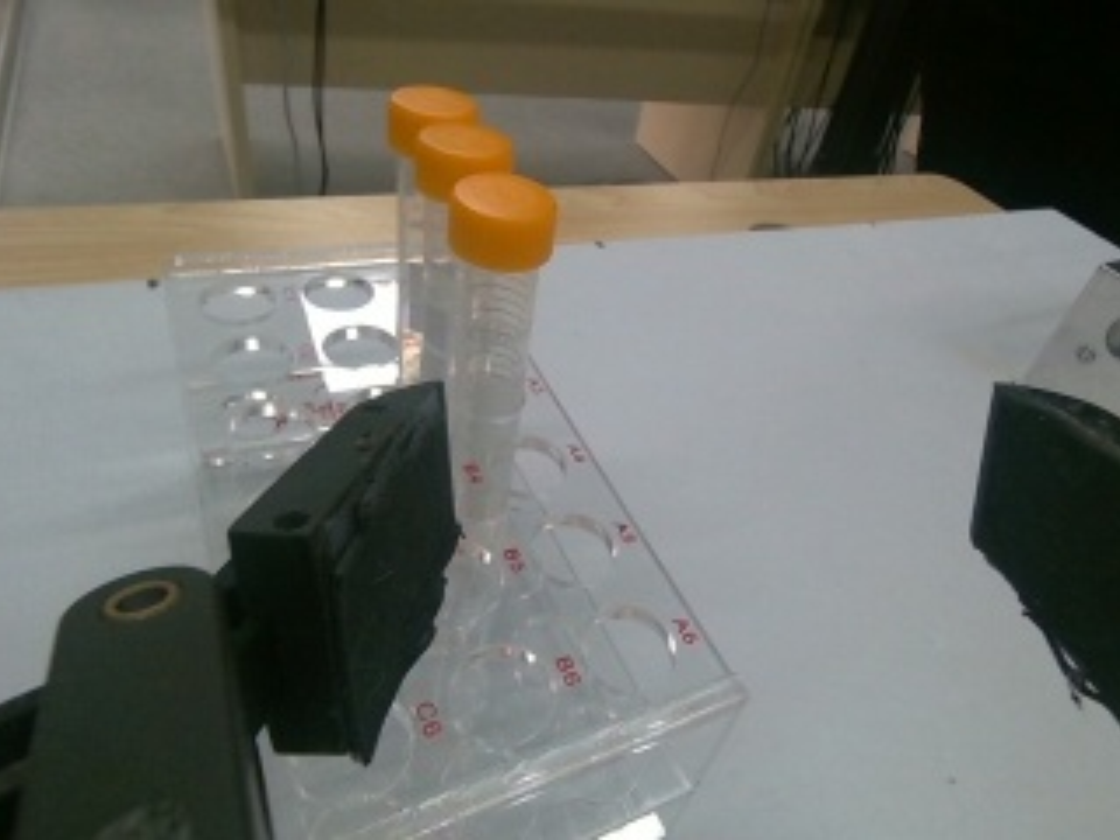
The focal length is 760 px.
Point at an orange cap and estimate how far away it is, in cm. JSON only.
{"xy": [498, 218], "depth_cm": 14.0}
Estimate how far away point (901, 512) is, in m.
0.28
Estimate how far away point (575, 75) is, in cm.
150.5
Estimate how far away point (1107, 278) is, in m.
0.32
